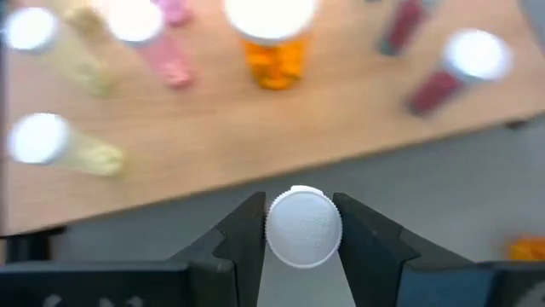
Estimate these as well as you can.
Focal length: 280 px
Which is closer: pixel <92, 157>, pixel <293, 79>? pixel <92, 157>
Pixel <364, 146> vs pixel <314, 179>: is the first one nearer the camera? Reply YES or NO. YES
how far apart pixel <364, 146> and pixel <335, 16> around 0.107 meters
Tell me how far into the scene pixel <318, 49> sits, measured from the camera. around 0.213 meters
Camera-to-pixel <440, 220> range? around 0.227 meters
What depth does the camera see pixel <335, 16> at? around 0.219 meters
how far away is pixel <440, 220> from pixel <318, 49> around 0.171 meters
